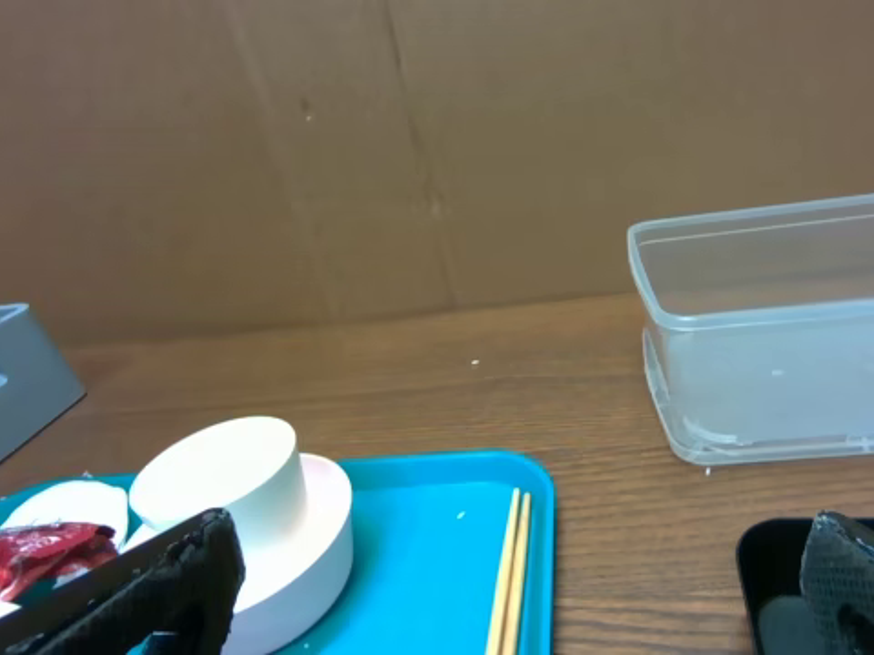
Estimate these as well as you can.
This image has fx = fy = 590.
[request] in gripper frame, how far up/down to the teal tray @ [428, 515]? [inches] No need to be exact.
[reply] down by 7 inches
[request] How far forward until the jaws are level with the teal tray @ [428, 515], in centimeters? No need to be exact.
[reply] approximately 21 centimeters
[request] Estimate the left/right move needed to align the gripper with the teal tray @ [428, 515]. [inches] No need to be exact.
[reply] left by 2 inches
